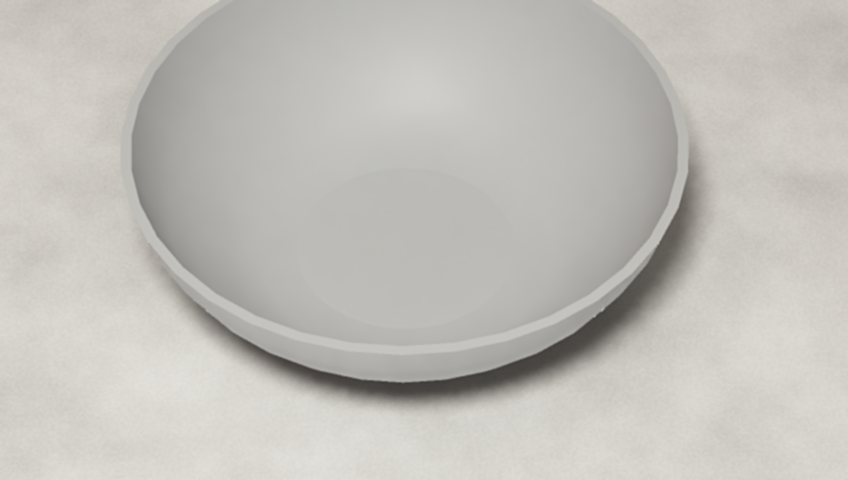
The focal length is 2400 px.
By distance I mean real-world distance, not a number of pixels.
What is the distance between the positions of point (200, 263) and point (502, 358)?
0.102m

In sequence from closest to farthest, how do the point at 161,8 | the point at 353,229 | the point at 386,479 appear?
the point at 386,479, the point at 353,229, the point at 161,8

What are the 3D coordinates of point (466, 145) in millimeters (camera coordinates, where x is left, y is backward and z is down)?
(-13, -745, -29)

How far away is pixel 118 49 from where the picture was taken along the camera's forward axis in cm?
78.4

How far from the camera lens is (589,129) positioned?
728 mm

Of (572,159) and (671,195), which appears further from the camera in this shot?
(572,159)

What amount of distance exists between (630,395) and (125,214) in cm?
16.6

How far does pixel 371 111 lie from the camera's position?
2.457 feet

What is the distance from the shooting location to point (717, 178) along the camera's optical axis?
744 mm

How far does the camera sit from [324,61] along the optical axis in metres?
0.746

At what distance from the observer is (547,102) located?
73.8 centimetres

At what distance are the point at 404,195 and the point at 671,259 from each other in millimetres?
84

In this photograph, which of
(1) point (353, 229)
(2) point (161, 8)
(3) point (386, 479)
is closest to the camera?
(3) point (386, 479)

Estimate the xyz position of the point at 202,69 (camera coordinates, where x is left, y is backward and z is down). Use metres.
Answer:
(0.067, -0.723, -0.051)

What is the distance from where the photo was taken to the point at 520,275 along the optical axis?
711 mm

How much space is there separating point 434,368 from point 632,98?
12.2 cm

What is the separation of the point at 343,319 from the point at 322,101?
8.1cm

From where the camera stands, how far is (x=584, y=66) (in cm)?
73.0

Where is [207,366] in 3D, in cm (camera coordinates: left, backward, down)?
(6.2, -69.3, 3.6)

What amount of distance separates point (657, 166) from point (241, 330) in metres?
0.135

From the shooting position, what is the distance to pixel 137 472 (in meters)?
0.667

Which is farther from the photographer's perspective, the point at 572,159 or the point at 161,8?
the point at 161,8
